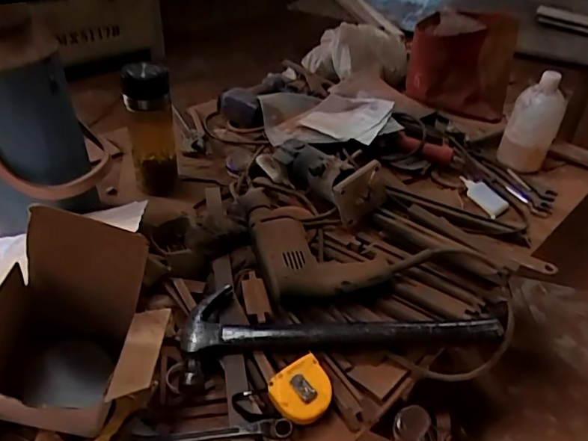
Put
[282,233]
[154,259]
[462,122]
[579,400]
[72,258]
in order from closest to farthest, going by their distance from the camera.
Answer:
1. [72,258]
2. [154,259]
3. [282,233]
4. [462,122]
5. [579,400]

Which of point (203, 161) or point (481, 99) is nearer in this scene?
point (203, 161)

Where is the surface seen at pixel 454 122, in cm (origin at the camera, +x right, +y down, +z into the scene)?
(36.8, -22.6, 109.4)

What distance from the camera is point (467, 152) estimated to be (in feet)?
3.331

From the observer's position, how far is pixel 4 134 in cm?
57.6

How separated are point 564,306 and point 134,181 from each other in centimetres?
154.6

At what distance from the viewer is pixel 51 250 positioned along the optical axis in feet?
1.512

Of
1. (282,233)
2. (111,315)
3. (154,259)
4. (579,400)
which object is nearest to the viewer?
(111,315)

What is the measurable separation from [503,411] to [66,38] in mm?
2199

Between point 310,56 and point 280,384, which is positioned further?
point 310,56

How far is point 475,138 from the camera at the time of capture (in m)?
1.064

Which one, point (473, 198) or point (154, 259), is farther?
point (473, 198)

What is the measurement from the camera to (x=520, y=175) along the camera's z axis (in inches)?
39.94

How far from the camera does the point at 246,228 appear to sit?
72.8 cm

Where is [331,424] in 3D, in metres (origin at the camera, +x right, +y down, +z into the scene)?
(0.044, 0.241, 0.561)

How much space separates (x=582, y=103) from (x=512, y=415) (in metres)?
0.962

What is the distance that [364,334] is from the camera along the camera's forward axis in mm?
608

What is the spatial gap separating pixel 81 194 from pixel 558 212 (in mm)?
845

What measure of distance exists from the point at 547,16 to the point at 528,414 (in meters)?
1.287

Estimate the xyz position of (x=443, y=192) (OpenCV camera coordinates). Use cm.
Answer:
(29.6, -5.6, 94.4)

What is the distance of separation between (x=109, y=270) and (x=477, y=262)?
18.81 inches

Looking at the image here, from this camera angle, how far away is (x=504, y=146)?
41.74 inches

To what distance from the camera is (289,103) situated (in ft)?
3.384
